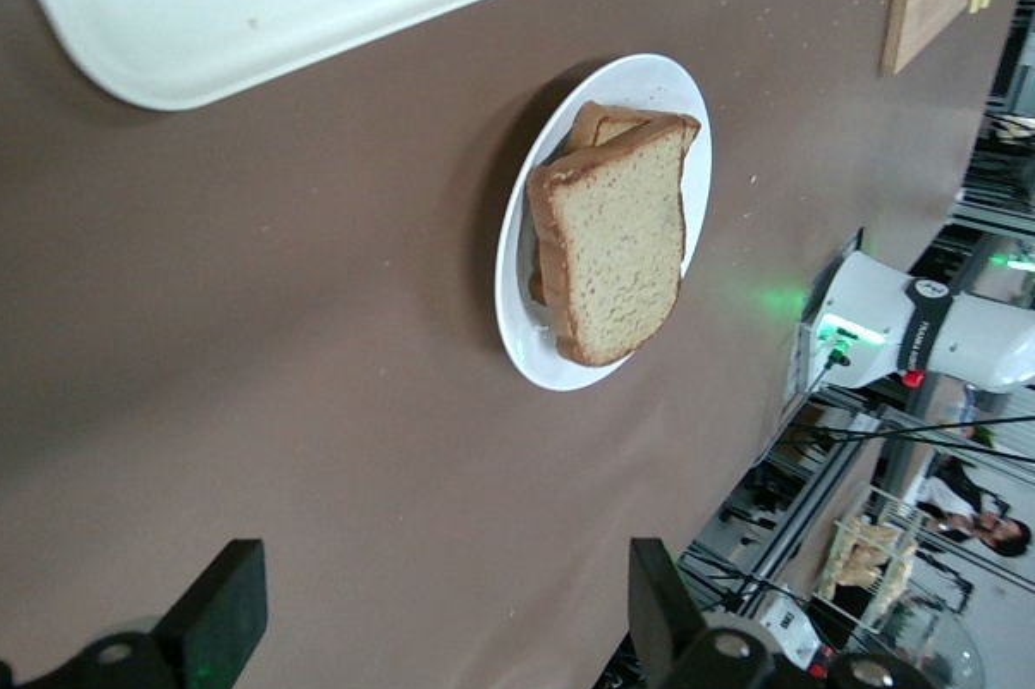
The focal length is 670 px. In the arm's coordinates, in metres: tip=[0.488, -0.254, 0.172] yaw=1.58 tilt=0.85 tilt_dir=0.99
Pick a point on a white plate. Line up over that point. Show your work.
White plate: at (643, 81)
Where the gripper would land: (171, 309)
Offset right in the image: about 0.289 m
Offset up in the image: about 0.050 m
Image right, in the arm's axes = (cos(yaw), sin(yaw)) = (cos(1.58), sin(1.58)) = (-0.009, 1.000)
Image up, in the arm's axes = (-sin(yaw), cos(yaw)) = (-1.000, -0.009)
Move = offset right * image right + offset up * image up = 0.289 * (-0.009, 1.000) + 0.050 * (-1.000, -0.009) = (-0.053, 0.289) m
New position = tip + move = (0.488, -0.254) + (-0.053, 0.289) = (0.435, 0.035) m
Distance to move = sqrt((-0.053)^2 + 0.289^2) = 0.294 m
Lined up to begin with (within 0.02 m)? 0.294 >= 0.02, so no
